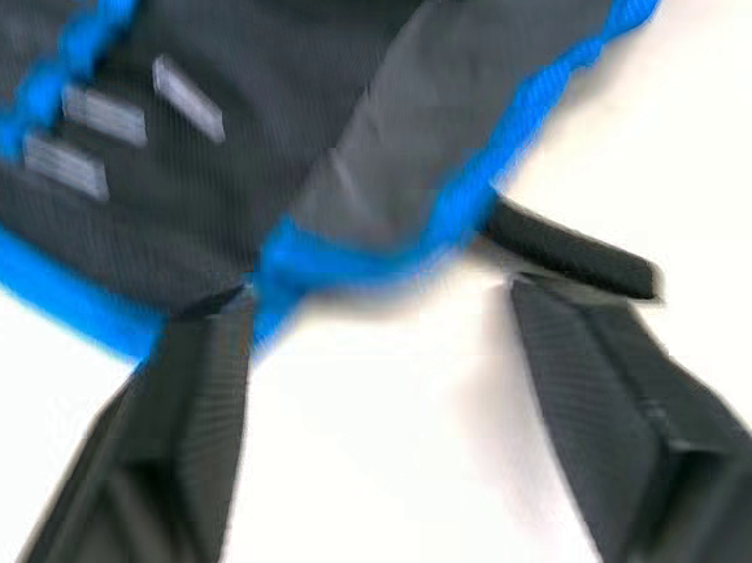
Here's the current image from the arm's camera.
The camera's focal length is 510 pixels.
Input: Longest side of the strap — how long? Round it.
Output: Approx. 3 centimeters.
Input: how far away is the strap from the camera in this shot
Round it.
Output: Approx. 10 centimeters.
